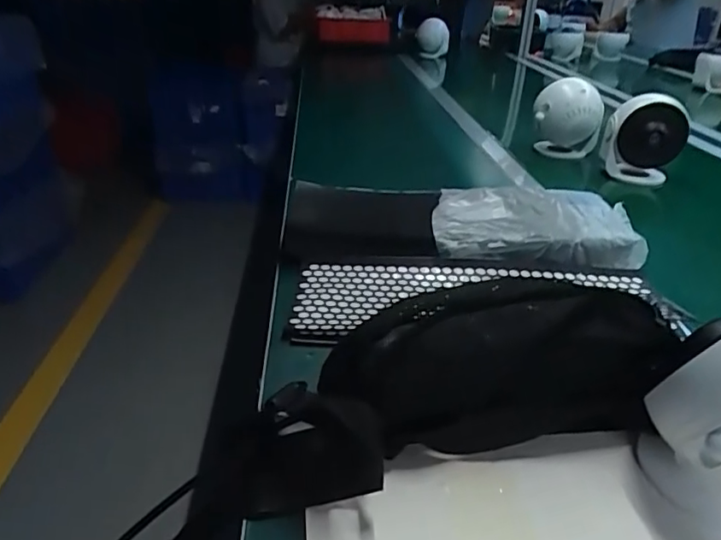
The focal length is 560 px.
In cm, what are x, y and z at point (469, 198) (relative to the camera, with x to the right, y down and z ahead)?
(12.8, -8.4, 66.1)

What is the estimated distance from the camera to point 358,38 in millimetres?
1932

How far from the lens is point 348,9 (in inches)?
90.07

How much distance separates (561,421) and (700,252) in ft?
3.660

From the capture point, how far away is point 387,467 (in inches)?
14.22

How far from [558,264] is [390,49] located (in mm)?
1601

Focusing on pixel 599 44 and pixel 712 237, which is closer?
pixel 712 237

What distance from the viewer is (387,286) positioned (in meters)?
0.557

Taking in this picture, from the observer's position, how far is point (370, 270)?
57.1cm

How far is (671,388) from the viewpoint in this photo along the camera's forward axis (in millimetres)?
323

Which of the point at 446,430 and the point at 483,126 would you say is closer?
the point at 446,430

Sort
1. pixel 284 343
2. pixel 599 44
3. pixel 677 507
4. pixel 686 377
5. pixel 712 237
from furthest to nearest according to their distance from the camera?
pixel 599 44, pixel 712 237, pixel 284 343, pixel 677 507, pixel 686 377

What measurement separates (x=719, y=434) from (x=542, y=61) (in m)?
1.980

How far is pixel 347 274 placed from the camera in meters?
0.566

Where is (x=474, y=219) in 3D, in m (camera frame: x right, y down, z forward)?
(0.124, -0.055, 0.610)

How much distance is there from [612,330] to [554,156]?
0.701 meters

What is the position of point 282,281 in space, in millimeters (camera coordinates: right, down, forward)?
(-77, 11, 551)

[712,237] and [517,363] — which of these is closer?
[517,363]

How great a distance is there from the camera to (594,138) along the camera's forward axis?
98.7 cm

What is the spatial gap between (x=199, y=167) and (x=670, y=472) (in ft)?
8.760

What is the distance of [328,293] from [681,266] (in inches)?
43.05

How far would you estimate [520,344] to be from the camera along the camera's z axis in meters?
0.376

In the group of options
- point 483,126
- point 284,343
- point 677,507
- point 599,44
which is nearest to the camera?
point 677,507
